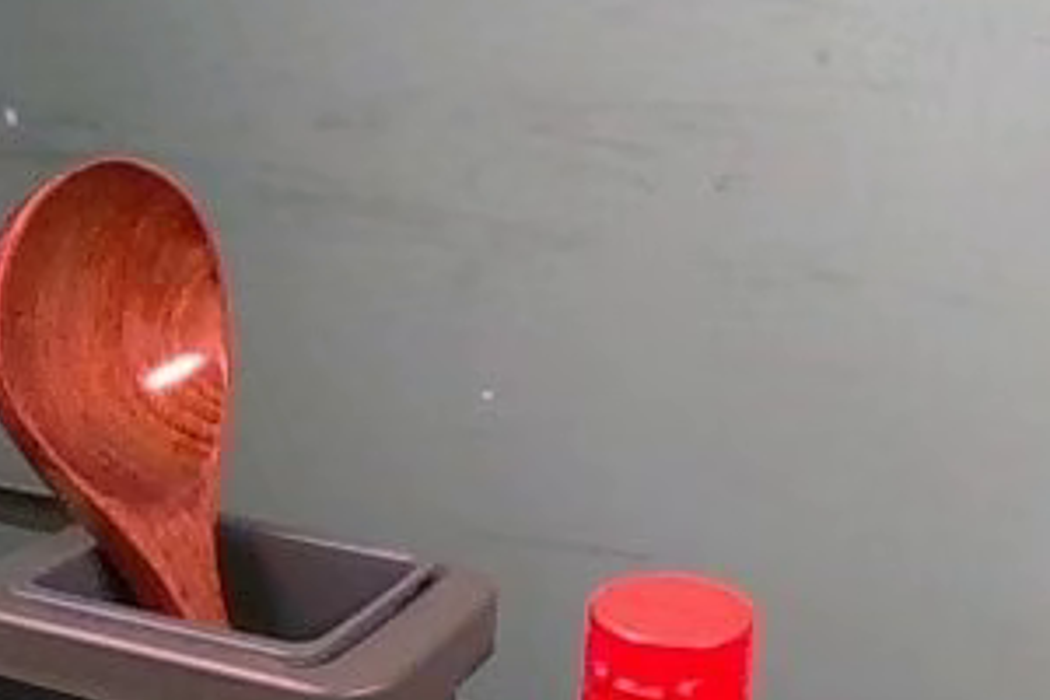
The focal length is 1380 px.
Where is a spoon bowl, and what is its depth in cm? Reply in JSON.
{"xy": [99, 313], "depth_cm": 25.9}
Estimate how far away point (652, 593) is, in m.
0.239
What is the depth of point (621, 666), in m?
0.226
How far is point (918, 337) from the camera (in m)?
0.753
